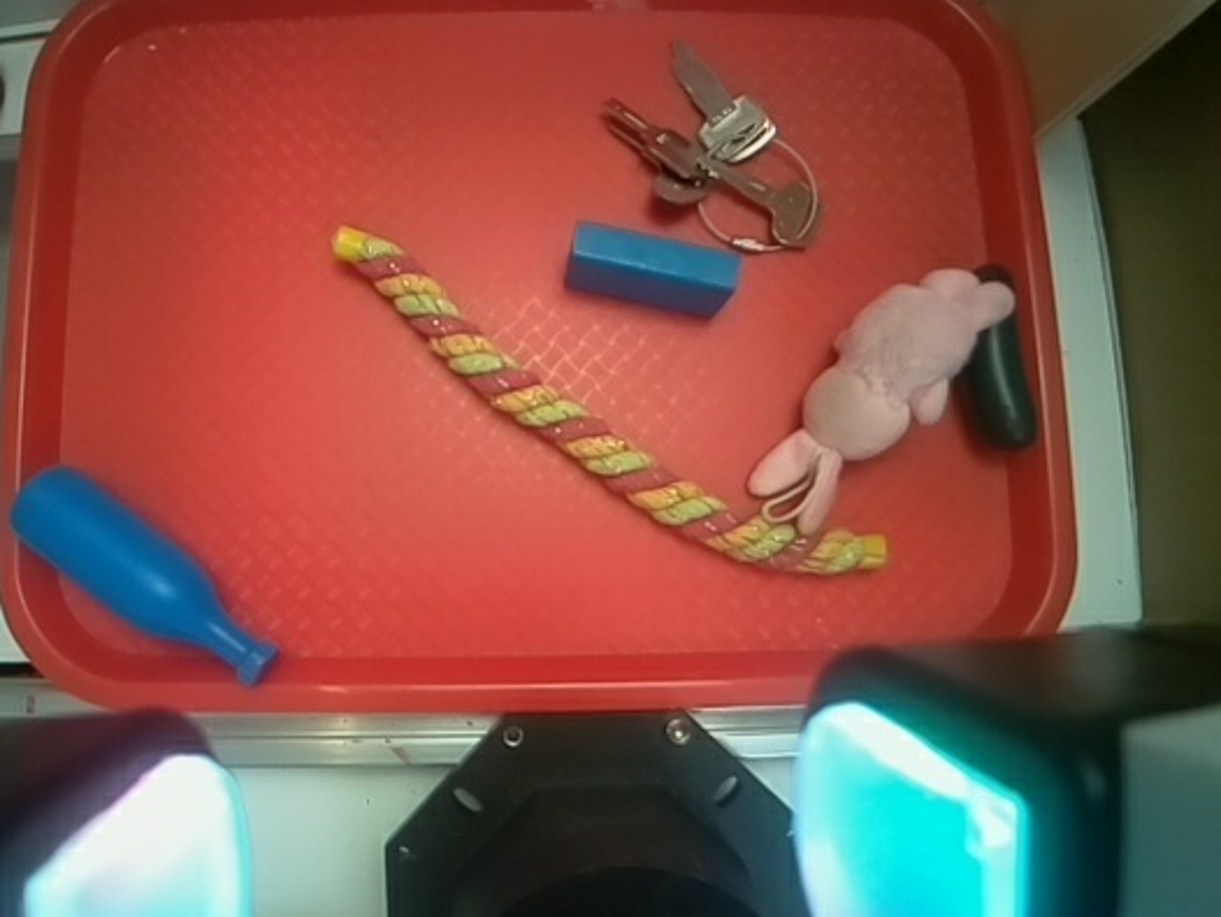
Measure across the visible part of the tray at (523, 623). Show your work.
Physical size: about 41.3 cm
Edge pixels: (6, 337), (1055, 326)
Size in the image = sqrt((1055 - 6)^2 + (337 - 326)^2) = 1049 px
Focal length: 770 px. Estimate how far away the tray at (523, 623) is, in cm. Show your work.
Distance = focal length * physical size / size in the image = 770 * 41.3 / 1049 = 30.3 cm
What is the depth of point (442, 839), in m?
0.249
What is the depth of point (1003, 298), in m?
0.266
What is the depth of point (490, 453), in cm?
29.9
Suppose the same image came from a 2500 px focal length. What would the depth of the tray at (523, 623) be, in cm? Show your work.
Distance = focal length * physical size / size in the image = 2500 * 41.3 / 1049 = 98.4 cm
